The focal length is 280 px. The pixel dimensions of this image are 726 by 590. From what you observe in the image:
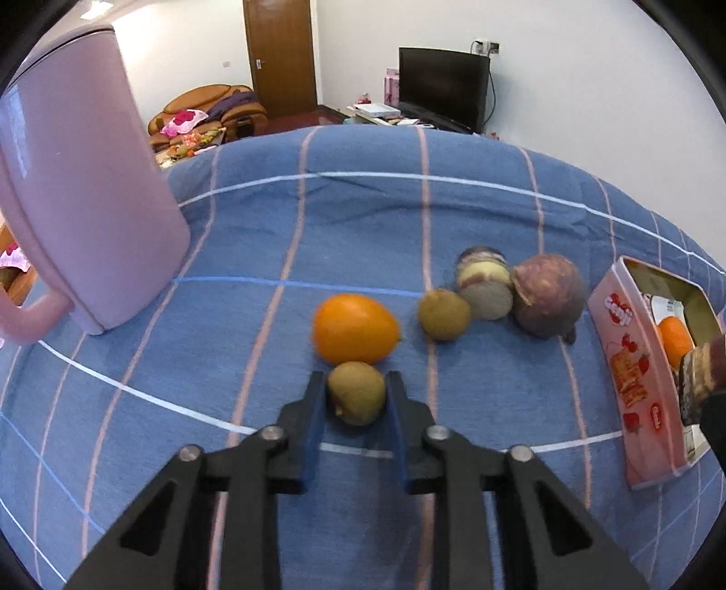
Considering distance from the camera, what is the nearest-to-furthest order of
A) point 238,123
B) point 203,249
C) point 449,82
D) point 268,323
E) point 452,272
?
point 268,323, point 452,272, point 203,249, point 449,82, point 238,123

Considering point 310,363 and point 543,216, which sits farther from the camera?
point 543,216

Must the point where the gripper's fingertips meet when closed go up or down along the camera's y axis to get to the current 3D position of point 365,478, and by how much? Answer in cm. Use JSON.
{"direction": "down", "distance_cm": 3.6}

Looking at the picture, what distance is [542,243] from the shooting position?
0.168 m

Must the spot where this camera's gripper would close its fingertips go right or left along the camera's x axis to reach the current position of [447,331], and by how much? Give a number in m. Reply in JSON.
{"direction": "right", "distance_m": 0.047}

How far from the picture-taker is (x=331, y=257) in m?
0.179

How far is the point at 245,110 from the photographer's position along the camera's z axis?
2.194 m

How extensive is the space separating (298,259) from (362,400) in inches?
4.26

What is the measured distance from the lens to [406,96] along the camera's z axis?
4.724 feet

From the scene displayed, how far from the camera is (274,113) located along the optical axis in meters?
3.090

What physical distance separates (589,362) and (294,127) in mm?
3661

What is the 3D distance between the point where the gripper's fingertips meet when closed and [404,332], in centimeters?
3.9

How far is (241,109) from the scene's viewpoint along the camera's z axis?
7.172 feet

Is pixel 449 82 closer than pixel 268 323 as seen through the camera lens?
No

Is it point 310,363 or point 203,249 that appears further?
point 203,249

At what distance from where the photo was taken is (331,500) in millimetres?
96

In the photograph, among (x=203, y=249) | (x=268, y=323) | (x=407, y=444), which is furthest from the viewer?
(x=203, y=249)

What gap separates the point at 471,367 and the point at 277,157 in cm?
20.1

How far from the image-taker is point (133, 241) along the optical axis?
140 millimetres

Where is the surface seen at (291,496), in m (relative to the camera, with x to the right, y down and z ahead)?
(-0.027, 0.079, 0.097)

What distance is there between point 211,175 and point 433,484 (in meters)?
0.268

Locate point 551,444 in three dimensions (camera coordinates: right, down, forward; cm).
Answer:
(10.0, 6.8, 10.2)

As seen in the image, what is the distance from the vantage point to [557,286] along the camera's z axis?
0.371ft

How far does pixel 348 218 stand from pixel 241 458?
0.165 metres

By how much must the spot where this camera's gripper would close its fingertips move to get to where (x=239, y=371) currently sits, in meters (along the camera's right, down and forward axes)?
(-0.059, -0.003, 0.001)

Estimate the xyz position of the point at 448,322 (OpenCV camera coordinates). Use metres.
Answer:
(0.047, 0.006, 0.132)

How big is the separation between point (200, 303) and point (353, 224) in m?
0.117
